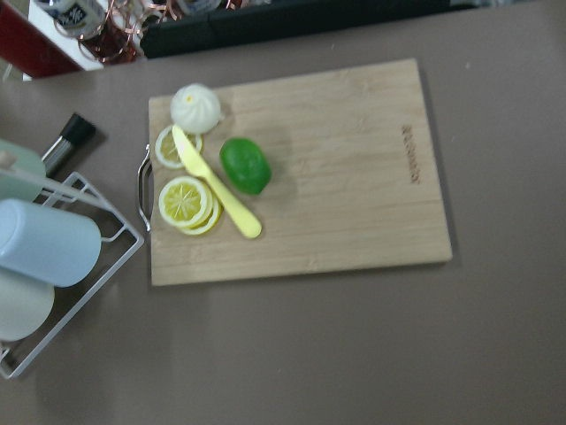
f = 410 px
(1) How far back from the lens is the mug rack? Answer in cm.
Solution: 49.8 cm.
(2) What is the direct line distance between the yellow slice at [186, 199] and the mug rack at [122, 239]? Answer in cm.
Solution: 10.3 cm.
(3) the yellow slice at [186, 199] how wide
Answer in cm.
Solution: 6.3 cm.
